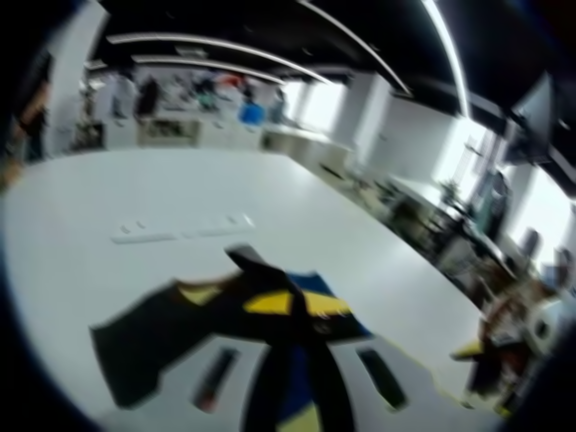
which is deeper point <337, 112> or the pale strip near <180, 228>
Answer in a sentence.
Seen from the camera, of point <337, 112> and the pale strip near <180, 228> the further one is point <337, 112>.
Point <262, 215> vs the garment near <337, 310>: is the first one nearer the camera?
nope
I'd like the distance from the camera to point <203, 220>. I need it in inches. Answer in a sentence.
In camera coordinates, point <203, 220> has a depth of 14.1 inches.
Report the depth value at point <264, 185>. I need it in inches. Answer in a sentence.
Relative to the camera, point <264, 185> sits at a depth of 23.3 inches.
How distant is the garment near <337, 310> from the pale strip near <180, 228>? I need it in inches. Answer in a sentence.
The real-world distance between the pale strip near <180, 228> and the garment near <337, 310> is approximately 13.0 inches.
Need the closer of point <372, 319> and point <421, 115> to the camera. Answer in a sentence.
Point <372, 319> and point <421, 115> differ in depth, and the closer of them is point <372, 319>.
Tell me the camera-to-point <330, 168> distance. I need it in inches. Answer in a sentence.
The range from the camera to point <330, 168> is 128.1 inches.
